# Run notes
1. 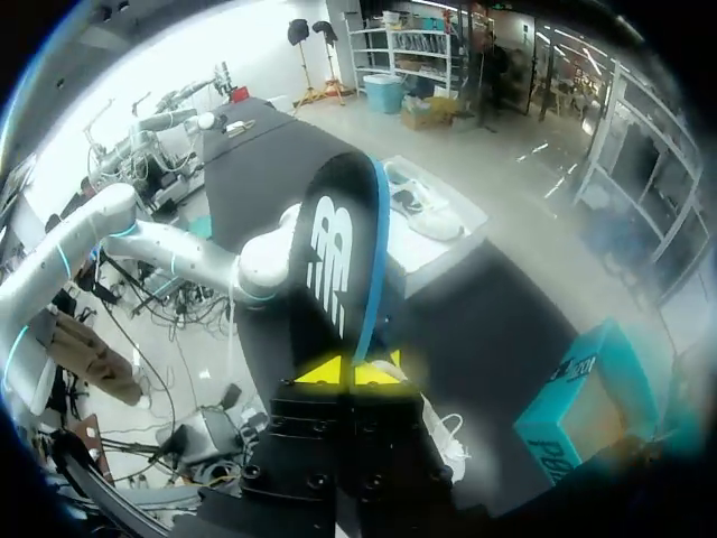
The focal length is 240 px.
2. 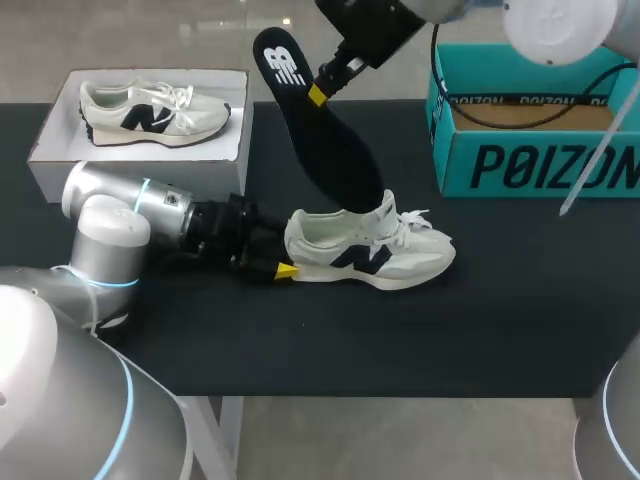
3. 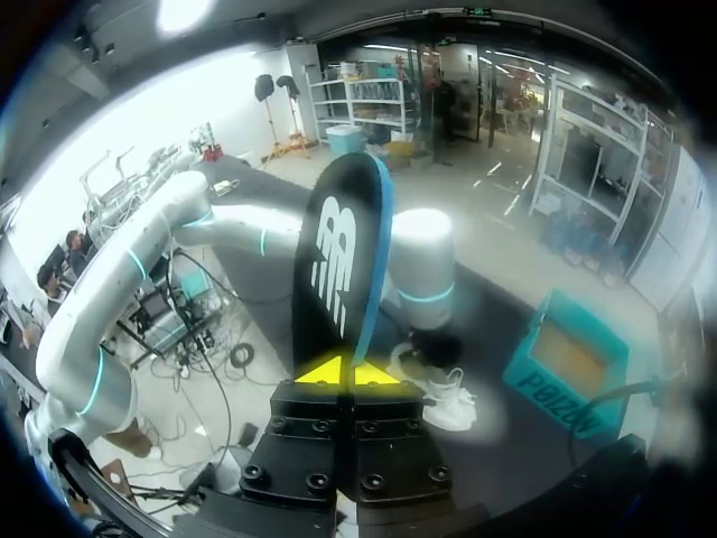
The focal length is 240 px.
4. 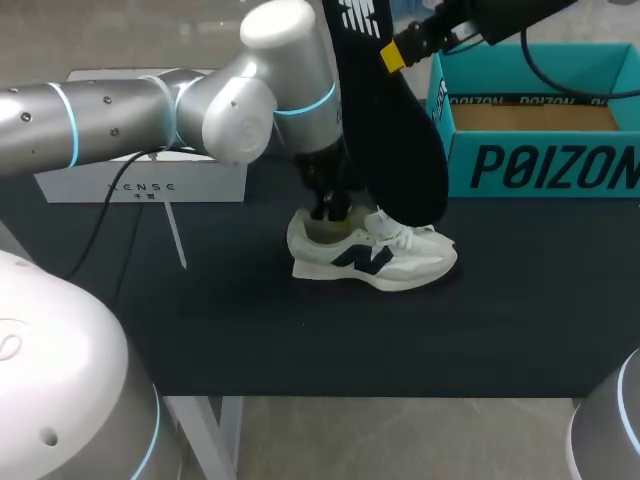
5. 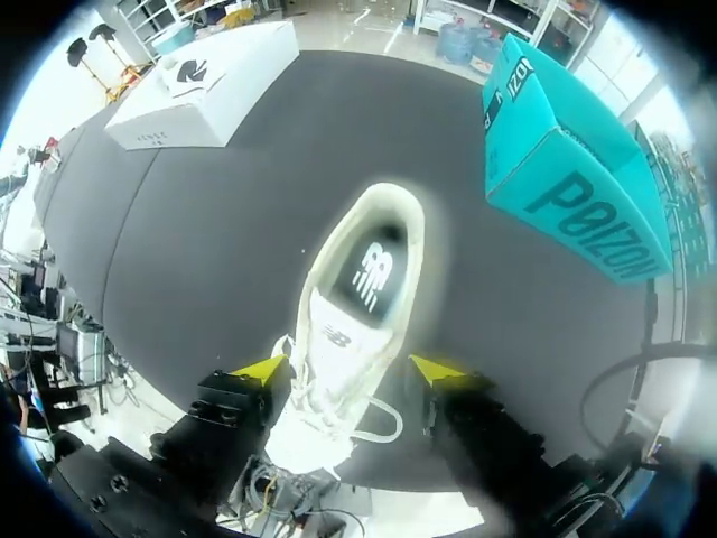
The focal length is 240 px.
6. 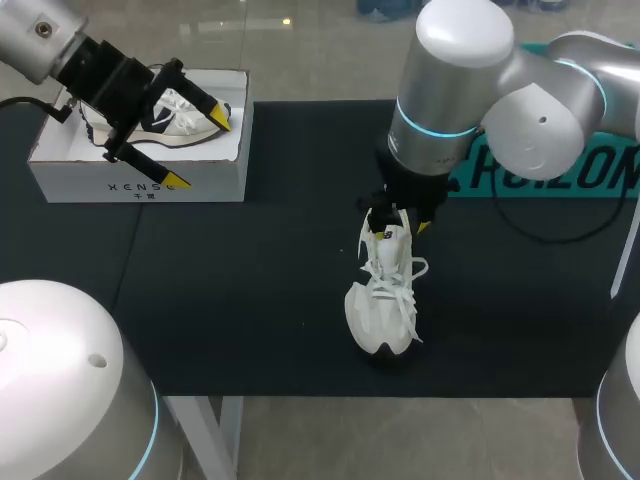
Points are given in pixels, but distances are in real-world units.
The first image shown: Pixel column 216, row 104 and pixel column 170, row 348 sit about 148.6 in from each other.
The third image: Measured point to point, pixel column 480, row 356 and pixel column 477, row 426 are 8.2 in apart.
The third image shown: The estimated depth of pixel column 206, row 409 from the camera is 47.2 in.
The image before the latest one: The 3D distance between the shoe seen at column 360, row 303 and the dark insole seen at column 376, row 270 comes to 1.3 in.
